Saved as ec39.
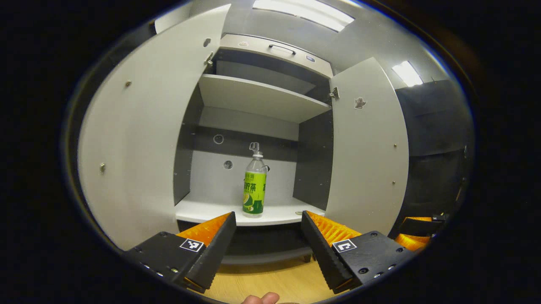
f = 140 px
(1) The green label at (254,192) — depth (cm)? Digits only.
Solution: 34.2
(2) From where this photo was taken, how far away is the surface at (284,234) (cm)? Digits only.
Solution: 51.5
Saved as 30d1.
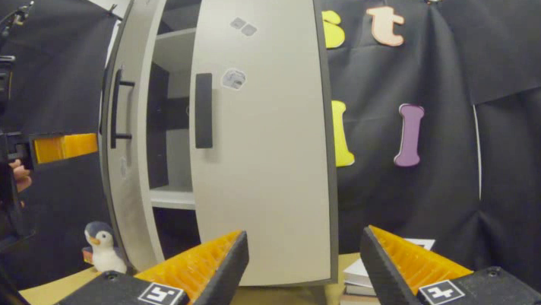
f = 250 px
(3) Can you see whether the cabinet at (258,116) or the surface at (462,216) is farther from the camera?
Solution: surface at (462,216)
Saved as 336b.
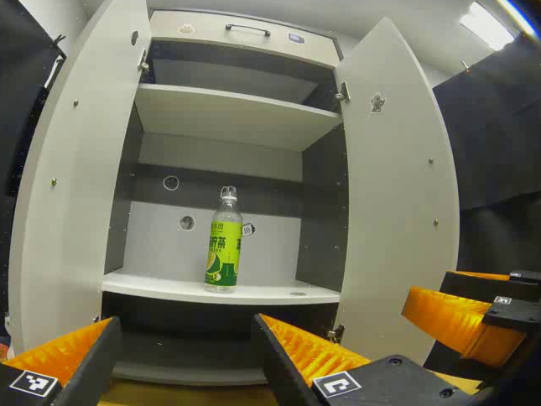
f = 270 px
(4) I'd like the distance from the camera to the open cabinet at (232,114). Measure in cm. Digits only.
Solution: 59.3
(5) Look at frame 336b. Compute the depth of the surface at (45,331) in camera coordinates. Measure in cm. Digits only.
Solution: 14.7
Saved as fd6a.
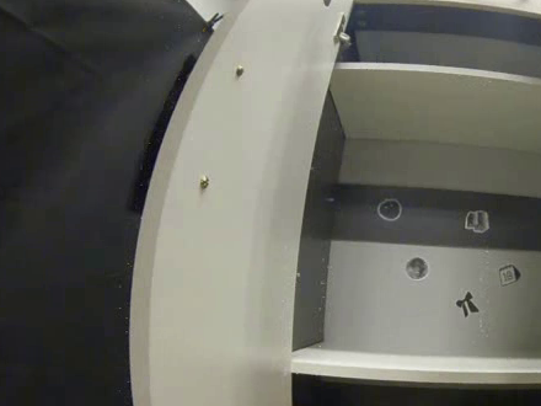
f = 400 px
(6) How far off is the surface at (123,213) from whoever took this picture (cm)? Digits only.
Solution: 96.5
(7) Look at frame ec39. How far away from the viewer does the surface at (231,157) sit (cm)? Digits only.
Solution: 55.0
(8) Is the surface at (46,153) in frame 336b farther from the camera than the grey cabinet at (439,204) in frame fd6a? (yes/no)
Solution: no
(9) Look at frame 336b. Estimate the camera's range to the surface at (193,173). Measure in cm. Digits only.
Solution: 68.9
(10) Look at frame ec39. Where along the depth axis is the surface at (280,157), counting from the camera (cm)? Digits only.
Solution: 62.6
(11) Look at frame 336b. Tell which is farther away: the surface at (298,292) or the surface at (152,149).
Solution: surface at (152,149)
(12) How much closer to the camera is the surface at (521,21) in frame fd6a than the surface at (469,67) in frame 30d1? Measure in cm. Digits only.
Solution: 27.3
